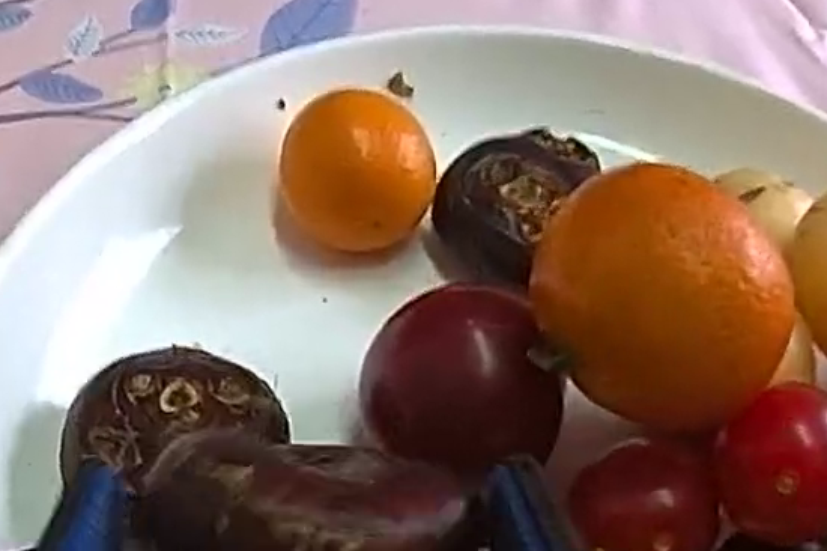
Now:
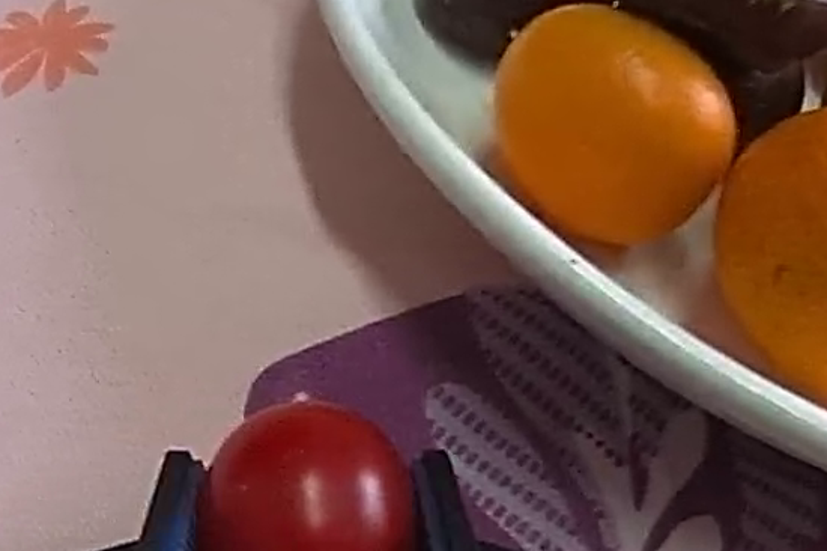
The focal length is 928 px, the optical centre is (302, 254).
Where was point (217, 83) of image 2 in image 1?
out of view
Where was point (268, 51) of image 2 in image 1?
out of view
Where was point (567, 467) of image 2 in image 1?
out of view
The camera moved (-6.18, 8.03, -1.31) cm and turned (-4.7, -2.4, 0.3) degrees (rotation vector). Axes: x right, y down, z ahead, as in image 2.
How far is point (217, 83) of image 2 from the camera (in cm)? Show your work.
Same point in image 1: out of view, so can't triangulate
Depth by eye ≈ 19.2 cm
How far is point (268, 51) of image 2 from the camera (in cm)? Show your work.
Same point in image 1: out of view, so can't triangulate
Depth by eye ≈ 19.9 cm
